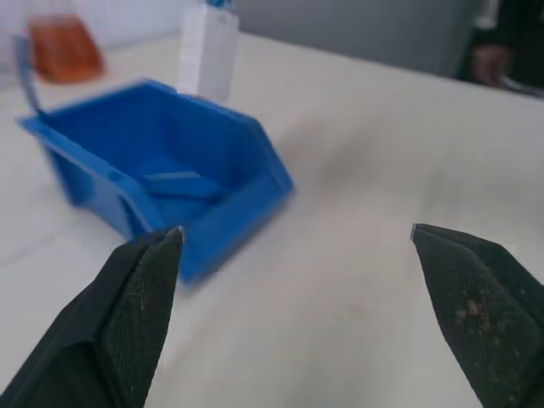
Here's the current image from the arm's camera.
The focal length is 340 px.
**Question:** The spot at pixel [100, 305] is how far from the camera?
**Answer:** It's 62 millimetres away.

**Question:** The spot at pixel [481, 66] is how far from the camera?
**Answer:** It's 908 millimetres away.

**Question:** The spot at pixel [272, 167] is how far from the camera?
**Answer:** It's 282 millimetres away.

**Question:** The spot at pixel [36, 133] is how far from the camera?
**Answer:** It's 249 millimetres away.

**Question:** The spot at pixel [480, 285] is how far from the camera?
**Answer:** It's 71 millimetres away.

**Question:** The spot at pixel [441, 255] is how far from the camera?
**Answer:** It's 87 millimetres away.

